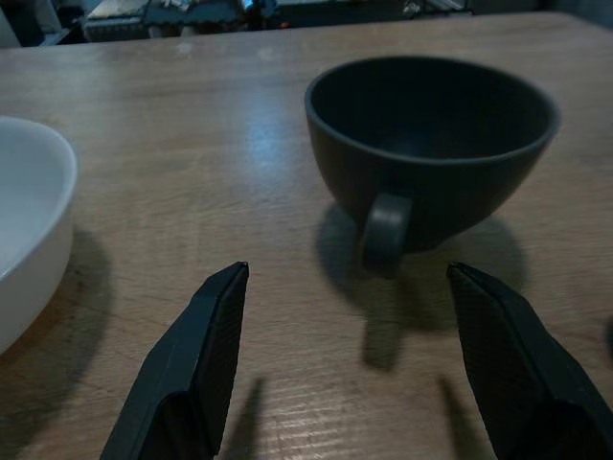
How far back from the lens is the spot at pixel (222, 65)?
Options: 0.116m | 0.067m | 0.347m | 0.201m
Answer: 0.347m
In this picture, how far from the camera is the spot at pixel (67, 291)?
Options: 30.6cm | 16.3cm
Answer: 16.3cm
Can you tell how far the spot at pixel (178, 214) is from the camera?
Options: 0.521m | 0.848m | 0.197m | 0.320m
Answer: 0.197m
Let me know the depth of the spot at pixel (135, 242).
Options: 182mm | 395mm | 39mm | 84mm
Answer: 182mm
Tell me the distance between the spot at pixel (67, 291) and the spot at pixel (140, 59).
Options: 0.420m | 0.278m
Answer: 0.278m
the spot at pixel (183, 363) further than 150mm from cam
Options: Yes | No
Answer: No
